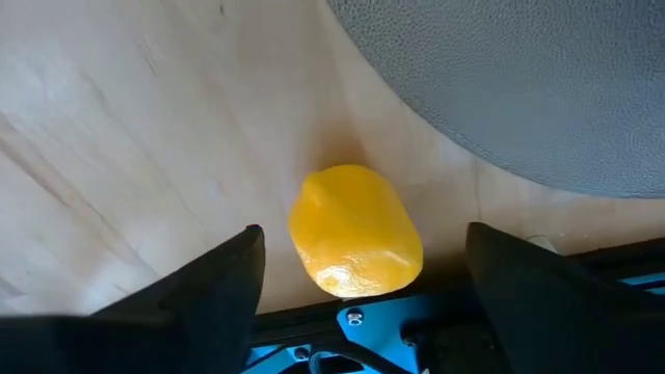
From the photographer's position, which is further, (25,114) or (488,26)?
(25,114)

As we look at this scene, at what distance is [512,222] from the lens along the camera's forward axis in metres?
0.169

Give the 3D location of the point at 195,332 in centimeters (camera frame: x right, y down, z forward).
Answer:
(-2.6, 2.8, 6.4)

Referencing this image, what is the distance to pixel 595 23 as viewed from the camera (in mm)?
116

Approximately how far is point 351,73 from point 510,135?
0.072 meters

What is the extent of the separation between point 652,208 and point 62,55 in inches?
10.48

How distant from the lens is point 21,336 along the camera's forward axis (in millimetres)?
35

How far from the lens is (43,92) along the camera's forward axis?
134 mm

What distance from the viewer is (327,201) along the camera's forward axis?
4.97 inches

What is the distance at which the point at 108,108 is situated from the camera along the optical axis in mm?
137

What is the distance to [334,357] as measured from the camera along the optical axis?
0.662 feet

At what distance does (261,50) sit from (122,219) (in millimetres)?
117

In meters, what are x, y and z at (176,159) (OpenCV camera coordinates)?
(-0.070, -0.012, 0.152)

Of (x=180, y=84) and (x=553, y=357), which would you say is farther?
(x=180, y=84)

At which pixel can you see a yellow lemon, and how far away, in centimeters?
(355, 231), 12.4 centimeters

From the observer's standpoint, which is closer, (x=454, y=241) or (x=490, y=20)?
(x=490, y=20)

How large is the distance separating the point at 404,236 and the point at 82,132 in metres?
0.143

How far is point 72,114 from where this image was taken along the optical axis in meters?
0.139
